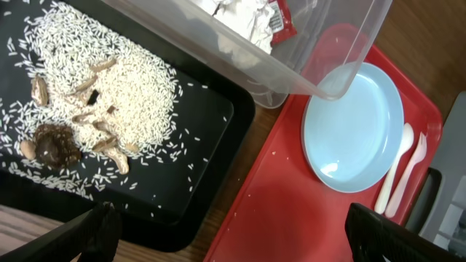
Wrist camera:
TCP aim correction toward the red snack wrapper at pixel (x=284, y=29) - right: 6 centimetres; up: 6 centimetres
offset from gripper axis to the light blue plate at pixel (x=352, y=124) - right: 18 centimetres; down: 7 centimetres
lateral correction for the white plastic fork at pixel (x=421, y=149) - right: 32 centimetres
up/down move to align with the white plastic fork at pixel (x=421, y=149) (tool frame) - down: 13 centimetres
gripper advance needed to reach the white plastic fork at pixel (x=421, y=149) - 28 centimetres
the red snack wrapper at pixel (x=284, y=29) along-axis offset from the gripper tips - 24 centimetres
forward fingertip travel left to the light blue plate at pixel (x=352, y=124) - 25 centimetres
